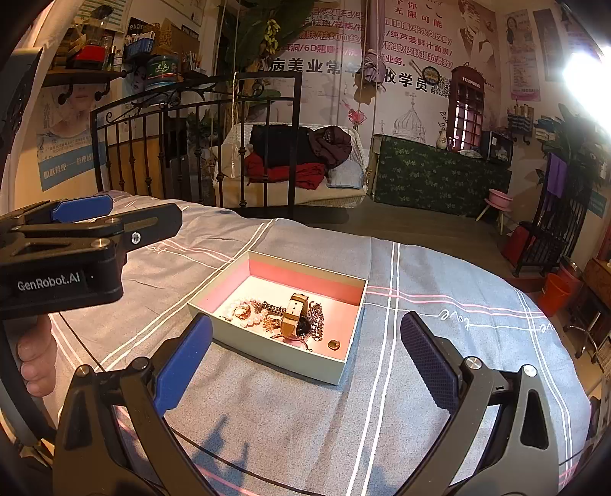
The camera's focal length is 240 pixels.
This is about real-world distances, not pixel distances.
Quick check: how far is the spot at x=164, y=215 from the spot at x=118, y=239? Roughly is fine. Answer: 4 centimeters.
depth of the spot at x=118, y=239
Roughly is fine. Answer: 7 centimeters.
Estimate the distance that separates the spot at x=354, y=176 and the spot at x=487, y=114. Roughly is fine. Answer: 247 centimeters.
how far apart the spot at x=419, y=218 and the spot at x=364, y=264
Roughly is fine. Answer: 201 centimeters.
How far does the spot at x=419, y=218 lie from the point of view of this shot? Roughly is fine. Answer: 214 centimeters.
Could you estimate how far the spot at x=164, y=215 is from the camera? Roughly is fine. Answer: 10 centimeters.
